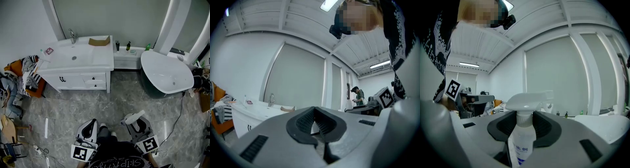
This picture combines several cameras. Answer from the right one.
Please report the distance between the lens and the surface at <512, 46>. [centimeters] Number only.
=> 152.3
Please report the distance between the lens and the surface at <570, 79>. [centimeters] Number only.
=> 85.9
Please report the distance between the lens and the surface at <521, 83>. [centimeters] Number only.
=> 140.9
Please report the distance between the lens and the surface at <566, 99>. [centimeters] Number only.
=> 87.5
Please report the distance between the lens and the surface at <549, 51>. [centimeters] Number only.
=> 116.1
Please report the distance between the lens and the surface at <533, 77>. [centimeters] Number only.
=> 139.6
